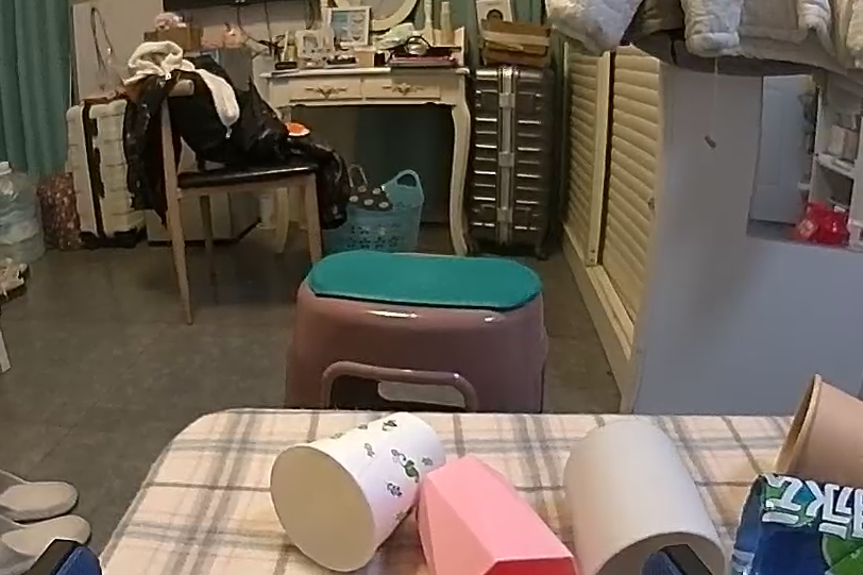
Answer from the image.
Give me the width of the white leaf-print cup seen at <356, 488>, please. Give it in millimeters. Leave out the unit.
62

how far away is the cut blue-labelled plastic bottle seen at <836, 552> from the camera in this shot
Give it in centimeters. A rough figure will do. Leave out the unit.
25

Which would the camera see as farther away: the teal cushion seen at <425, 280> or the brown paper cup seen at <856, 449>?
teal cushion

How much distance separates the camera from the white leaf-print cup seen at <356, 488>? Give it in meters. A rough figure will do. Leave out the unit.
0.31

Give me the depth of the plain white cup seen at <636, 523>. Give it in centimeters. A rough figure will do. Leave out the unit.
27

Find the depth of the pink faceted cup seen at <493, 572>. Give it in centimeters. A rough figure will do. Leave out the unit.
26

